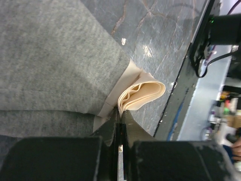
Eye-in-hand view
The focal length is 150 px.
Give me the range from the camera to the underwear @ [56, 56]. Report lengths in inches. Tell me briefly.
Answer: The z-distance from the camera to the underwear @ [56, 56] is 3.8 inches.
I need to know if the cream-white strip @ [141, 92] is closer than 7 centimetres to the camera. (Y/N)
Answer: N
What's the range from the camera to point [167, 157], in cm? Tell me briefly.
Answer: Relative to the camera, point [167, 157] sits at a depth of 3.2 centimetres.
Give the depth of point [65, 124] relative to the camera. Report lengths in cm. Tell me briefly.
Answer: Seen from the camera, point [65, 124] lies at a depth of 11.4 centimetres.
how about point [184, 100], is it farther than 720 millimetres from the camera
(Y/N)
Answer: N
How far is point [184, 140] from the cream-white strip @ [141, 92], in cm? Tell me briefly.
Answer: The Euclidean distance from point [184, 140] to the cream-white strip @ [141, 92] measures 10.7 centimetres.
